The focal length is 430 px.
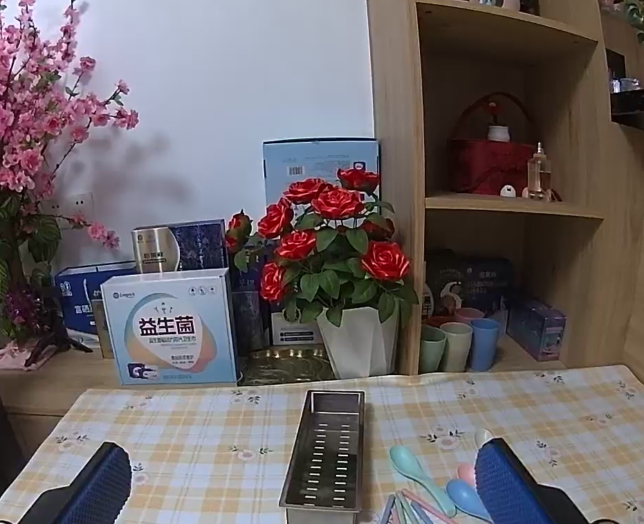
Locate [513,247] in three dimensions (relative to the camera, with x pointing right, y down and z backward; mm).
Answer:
(532, -53, -1103)

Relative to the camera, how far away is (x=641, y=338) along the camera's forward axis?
29.40 inches

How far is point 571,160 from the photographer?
0.840m

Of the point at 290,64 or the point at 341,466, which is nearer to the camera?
the point at 341,466

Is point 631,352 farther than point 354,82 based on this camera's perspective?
No

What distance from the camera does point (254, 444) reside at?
613 millimetres

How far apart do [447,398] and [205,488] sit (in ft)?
1.506

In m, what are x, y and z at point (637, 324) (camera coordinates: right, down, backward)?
(0.717, 0.111, -0.764)

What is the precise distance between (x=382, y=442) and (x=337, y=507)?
20.1cm

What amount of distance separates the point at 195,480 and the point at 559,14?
120.0 cm

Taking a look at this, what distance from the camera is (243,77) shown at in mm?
1012

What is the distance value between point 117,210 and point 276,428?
0.759 metres

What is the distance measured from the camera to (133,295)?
0.813 meters

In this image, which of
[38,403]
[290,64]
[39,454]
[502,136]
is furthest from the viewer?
[290,64]

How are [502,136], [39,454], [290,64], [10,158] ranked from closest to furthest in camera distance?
[39,454] → [10,158] → [502,136] → [290,64]

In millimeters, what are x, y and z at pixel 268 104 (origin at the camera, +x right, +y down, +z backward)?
(-132, -406, -1031)

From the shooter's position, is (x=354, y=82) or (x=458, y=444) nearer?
(x=458, y=444)

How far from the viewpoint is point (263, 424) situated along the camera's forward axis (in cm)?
66.5

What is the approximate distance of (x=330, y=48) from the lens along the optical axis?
39.55 inches

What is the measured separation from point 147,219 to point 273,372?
0.536m

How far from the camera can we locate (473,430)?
2.056 feet

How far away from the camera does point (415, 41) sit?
0.661 m

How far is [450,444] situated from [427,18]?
767 millimetres
